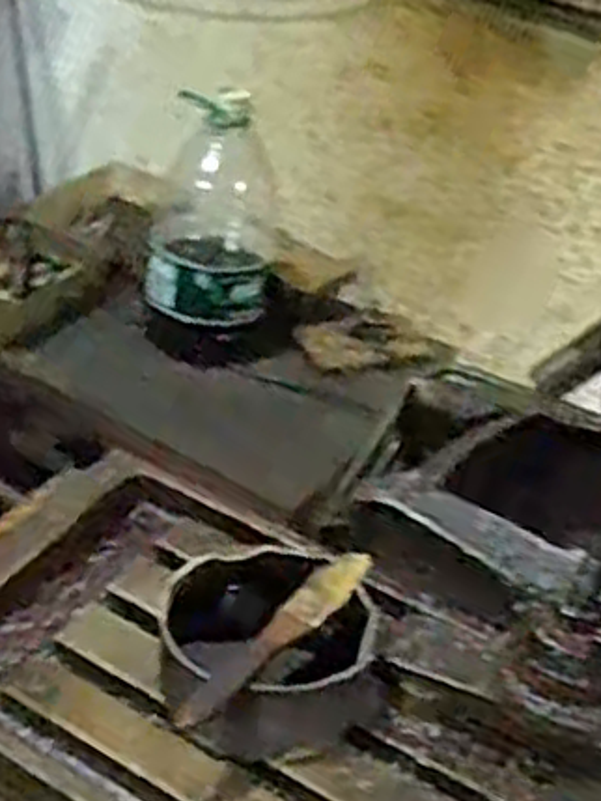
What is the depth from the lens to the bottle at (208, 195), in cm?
159.4
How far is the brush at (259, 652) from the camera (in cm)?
58.4
